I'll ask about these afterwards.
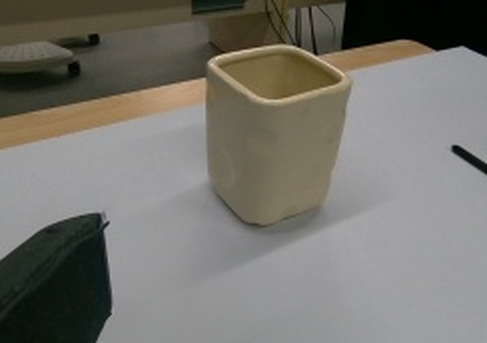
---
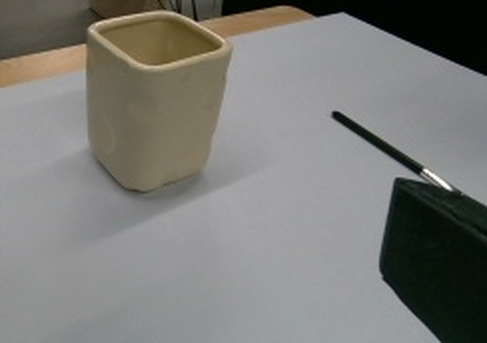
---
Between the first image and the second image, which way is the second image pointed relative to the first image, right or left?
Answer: Right
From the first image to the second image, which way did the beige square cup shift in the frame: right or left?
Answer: Left
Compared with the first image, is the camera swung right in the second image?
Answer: Yes
